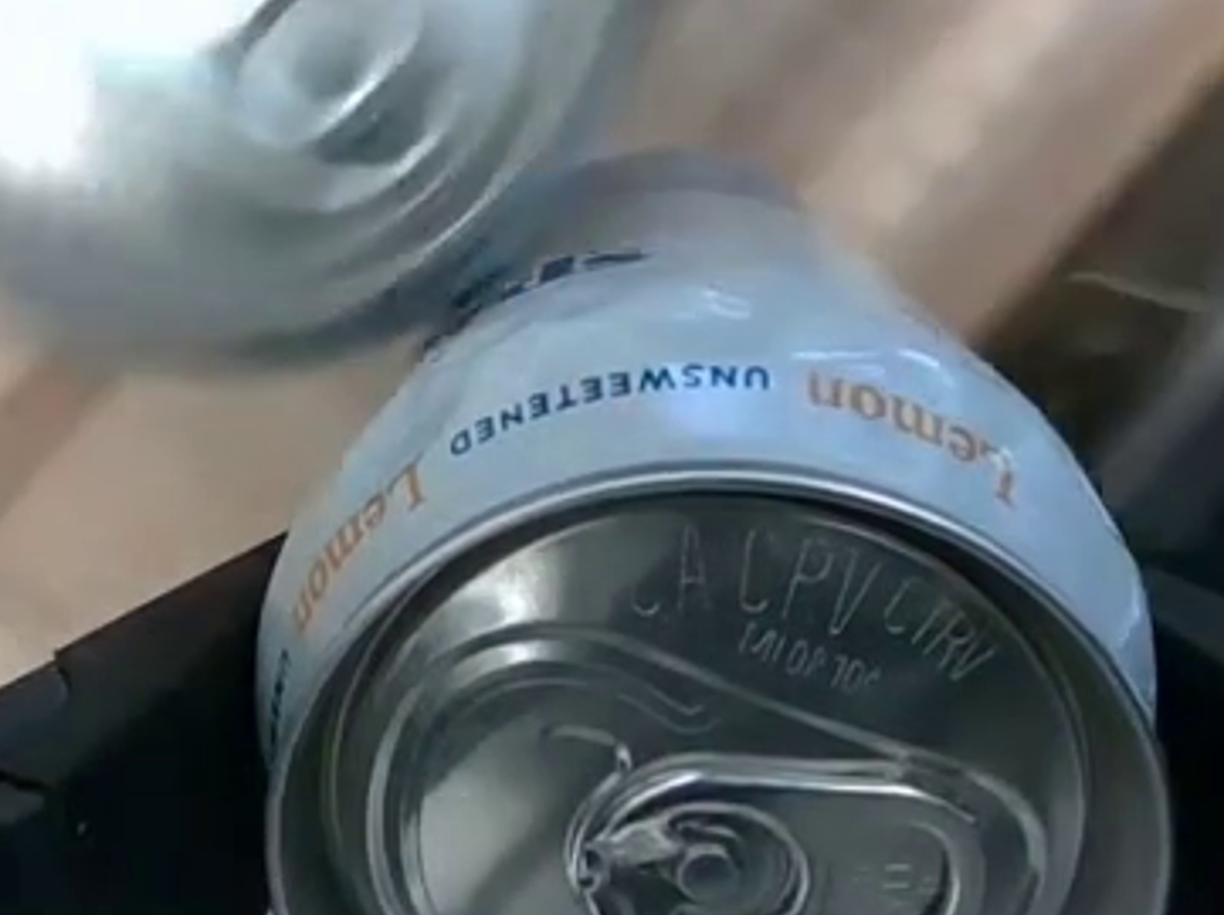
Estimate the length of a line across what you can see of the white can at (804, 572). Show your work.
Real size ≈ 6.1 cm
Edges: (276, 572), (1137, 572)
Size in the image = 1137 - 276 = 861 px
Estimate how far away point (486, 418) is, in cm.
7.4
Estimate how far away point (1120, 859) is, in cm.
7.4
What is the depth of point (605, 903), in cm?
7.3
